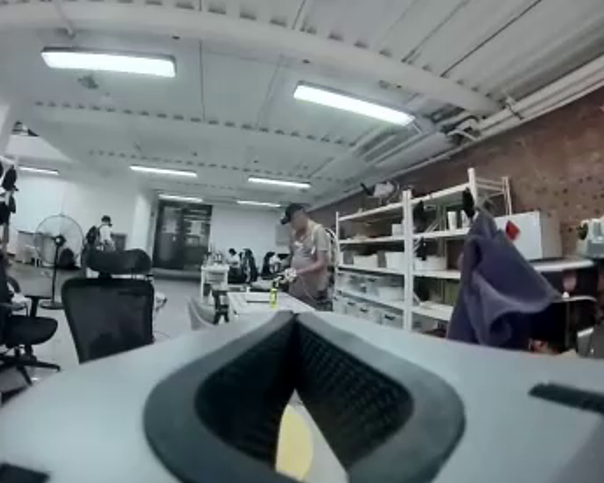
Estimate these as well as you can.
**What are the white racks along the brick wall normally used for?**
They are used for storing and organising items such as bins and supplies.

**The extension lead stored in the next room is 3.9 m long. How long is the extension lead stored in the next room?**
3.9 m

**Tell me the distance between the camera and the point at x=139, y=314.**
The point at x=139, y=314 is at a depth of 4 feet.

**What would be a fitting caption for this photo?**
A person in a cap works at a table in a busy workshop, seen past a black gripper.

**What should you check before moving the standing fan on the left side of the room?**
That it's switched off and unplugged

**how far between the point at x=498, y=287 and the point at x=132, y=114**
The straight-line distance between the point at x=498, y=287 and the point at x=132, y=114 is 13 feet.

